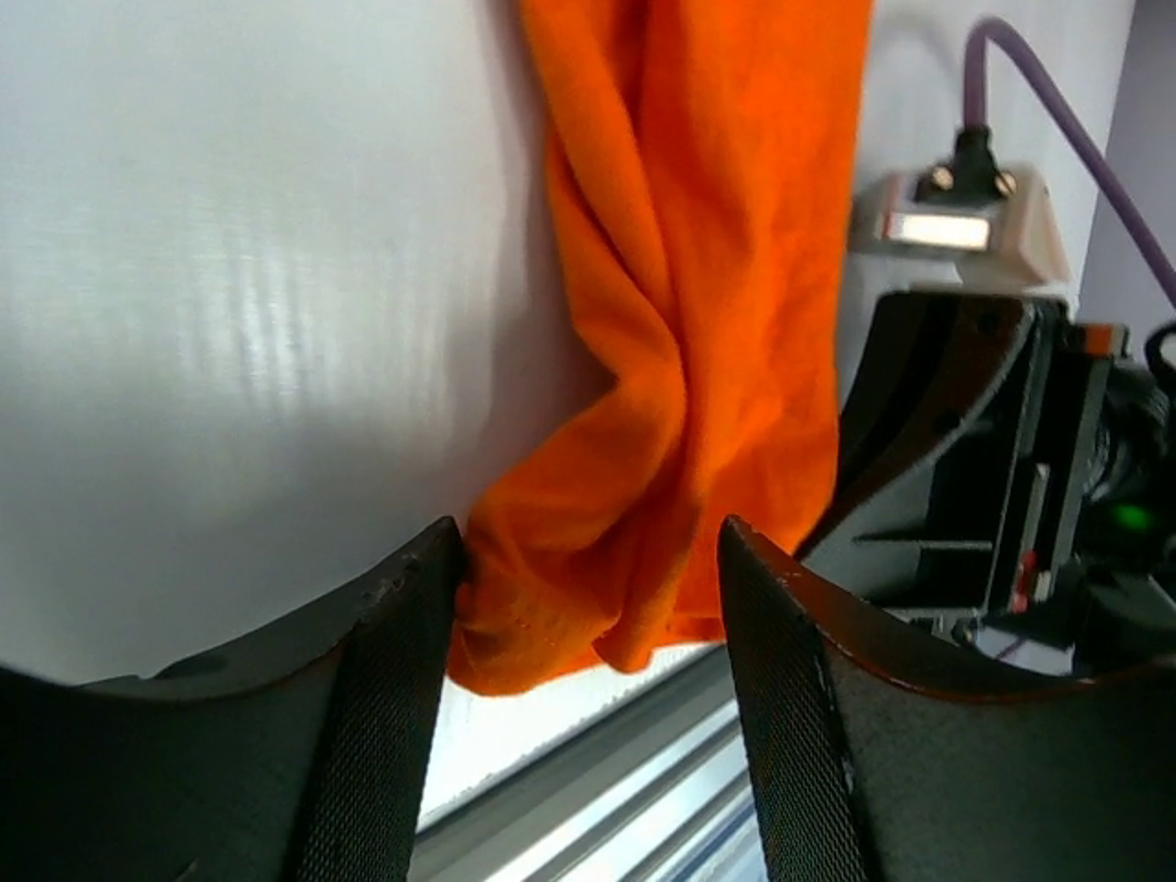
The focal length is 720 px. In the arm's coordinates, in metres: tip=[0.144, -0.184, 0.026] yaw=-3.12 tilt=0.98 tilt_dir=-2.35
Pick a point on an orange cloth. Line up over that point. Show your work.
Orange cloth: at (704, 114)
Going straight down, the gripper lands at: (574, 527)
Error right in the picture ≈ 0.038 m
Error up in the picture ≈ 0.084 m
Picture right, in the arm's axes = (cos(yaw), sin(yaw)) = (cos(-3.12), sin(-3.12)) = (-1.000, -0.022)
Picture up, in the arm's axes = (-sin(yaw), cos(yaw)) = (0.022, -1.000)
Move = error right × picture right + error up × picture up = 0.038 × (-1.000, -0.022) + 0.084 × (0.022, -1.000) = (-0.036, -0.085) m
Goal = tip + move = (0.144, -0.184) + (-0.036, -0.085) = (0.108, -0.269) m
Length of the move = √((-0.036)² + (-0.085)²) = 0.092 m
Lined up before moving (within 0.02 m)? 0.092 ≥ 0.02, so no
